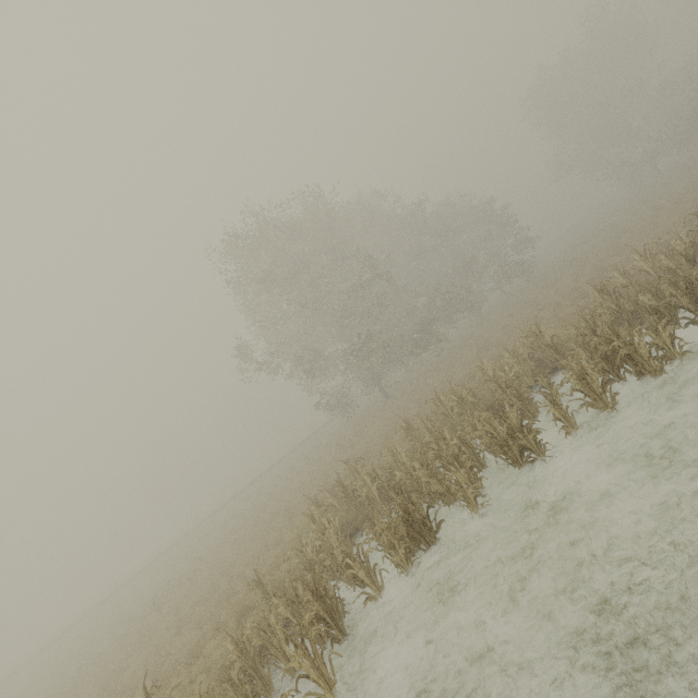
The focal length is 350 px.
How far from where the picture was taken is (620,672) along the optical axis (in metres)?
4.23

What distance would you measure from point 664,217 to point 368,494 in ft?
72.3

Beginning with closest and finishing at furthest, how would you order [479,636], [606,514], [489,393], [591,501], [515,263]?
[479,636] → [606,514] → [591,501] → [489,393] → [515,263]

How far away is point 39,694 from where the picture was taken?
17938mm

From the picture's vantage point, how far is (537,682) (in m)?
4.73

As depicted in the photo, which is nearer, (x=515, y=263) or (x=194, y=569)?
(x=194, y=569)

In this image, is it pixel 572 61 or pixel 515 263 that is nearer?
pixel 515 263

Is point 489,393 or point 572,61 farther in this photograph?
point 572,61

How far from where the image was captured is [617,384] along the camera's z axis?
29.1 ft

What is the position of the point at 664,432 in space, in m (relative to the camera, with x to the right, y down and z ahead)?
(6.32, 1.67, 6.98)

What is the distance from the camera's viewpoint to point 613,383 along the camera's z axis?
8680 mm

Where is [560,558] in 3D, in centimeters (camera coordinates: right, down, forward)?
(373, 371, 616)

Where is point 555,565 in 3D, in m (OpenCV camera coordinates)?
(3.62, 3.79, 6.11)

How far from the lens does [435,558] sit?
797 centimetres

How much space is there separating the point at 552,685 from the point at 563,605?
3.72 ft

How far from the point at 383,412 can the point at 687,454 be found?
17.5 m

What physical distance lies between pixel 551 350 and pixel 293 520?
12.8 meters

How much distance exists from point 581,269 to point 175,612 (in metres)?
27.0

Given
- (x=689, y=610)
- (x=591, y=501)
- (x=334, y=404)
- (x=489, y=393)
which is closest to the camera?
(x=689, y=610)
